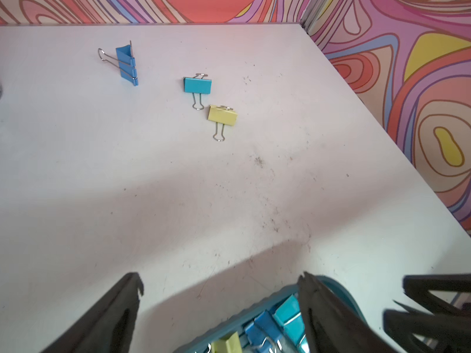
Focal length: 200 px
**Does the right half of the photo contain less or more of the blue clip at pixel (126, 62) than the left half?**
less

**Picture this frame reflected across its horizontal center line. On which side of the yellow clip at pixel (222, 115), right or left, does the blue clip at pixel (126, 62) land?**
left

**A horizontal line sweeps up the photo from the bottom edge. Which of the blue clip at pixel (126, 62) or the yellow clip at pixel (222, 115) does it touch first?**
the yellow clip

